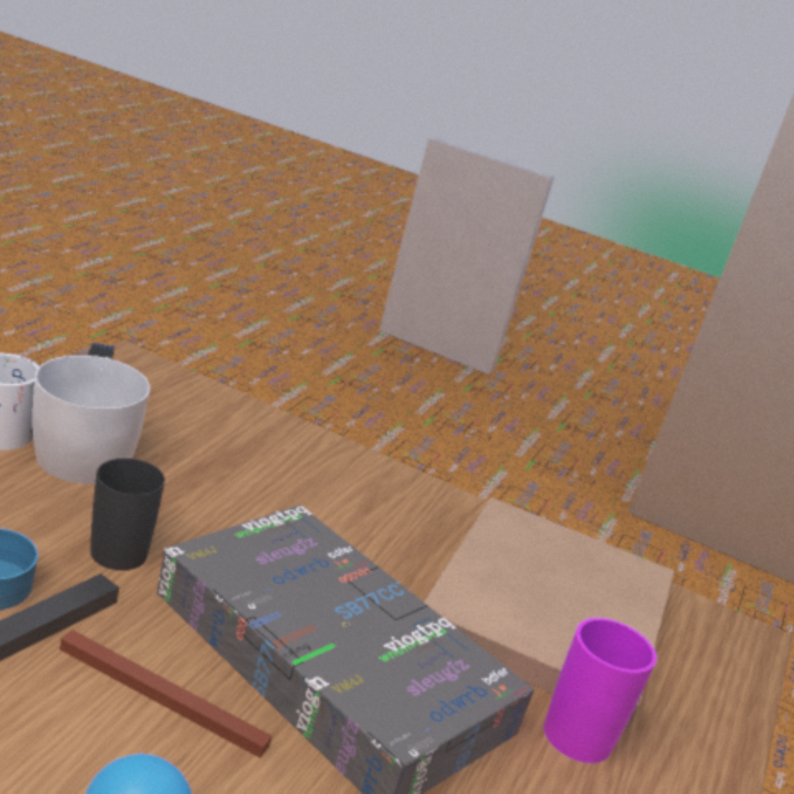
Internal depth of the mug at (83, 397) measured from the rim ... 3.0 inches
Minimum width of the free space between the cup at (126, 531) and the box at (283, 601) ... 1.2 inches
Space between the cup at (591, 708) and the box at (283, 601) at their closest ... 0.8 inches
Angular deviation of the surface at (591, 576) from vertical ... 90 deg
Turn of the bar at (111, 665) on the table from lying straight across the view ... 23 deg
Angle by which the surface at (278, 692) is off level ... 90 deg
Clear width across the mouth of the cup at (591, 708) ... 2.0 inches
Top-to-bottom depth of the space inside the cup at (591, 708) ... 3.3 inches
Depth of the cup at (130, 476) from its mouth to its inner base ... 2.7 inches
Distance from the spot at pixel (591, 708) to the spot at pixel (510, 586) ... 6.6 inches
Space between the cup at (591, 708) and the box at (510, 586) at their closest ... 0.3 inches
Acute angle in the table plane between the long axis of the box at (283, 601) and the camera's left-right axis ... 44 deg
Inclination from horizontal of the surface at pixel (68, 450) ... 84 deg
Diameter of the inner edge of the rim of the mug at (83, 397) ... 3.7 inches
